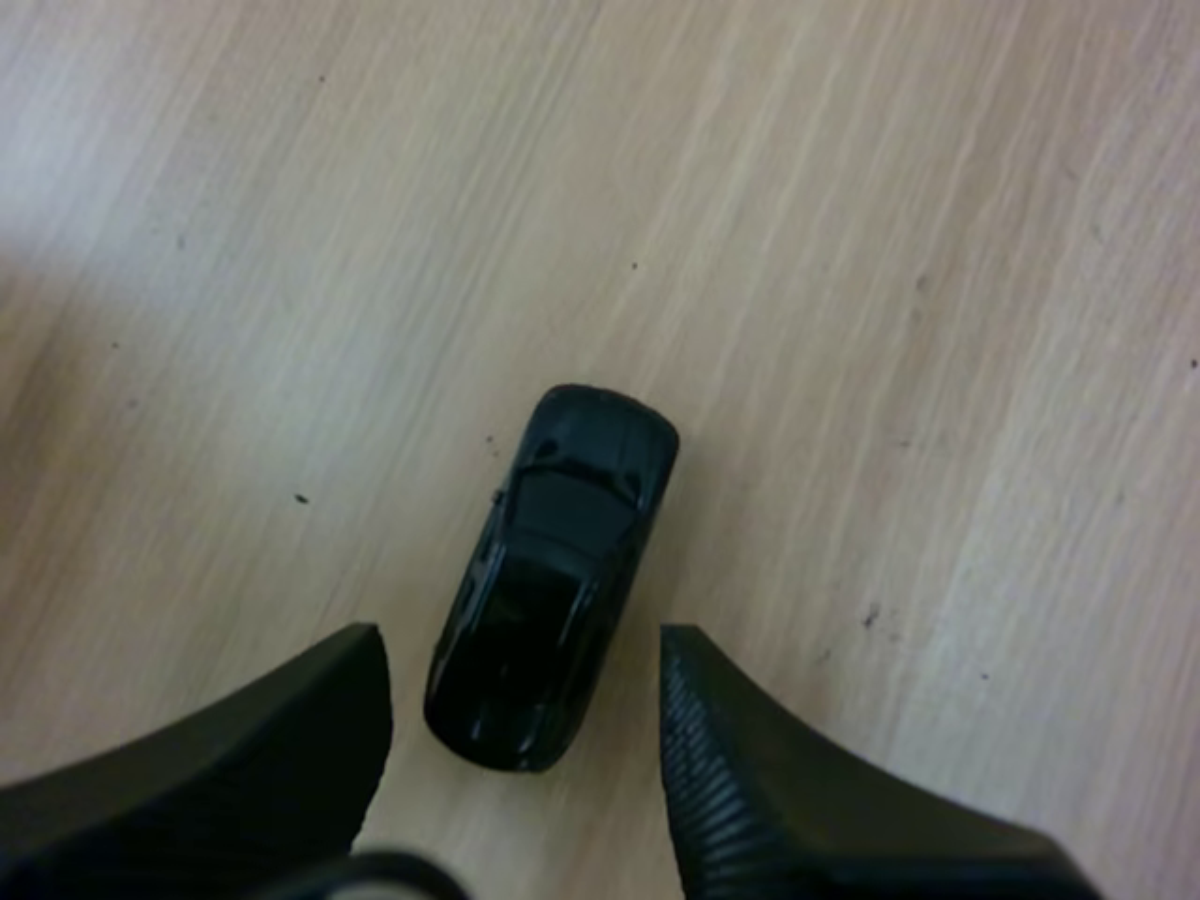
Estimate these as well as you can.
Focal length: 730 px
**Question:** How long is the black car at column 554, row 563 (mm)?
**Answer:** 67 millimetres

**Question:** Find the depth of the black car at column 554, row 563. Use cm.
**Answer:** 12.1 centimetres

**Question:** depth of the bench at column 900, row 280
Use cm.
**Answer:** 14.2 centimetres

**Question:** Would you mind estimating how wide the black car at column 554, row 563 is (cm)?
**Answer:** 2.7 centimetres

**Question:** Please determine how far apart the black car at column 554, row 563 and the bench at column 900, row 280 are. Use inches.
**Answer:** 3.4 inches

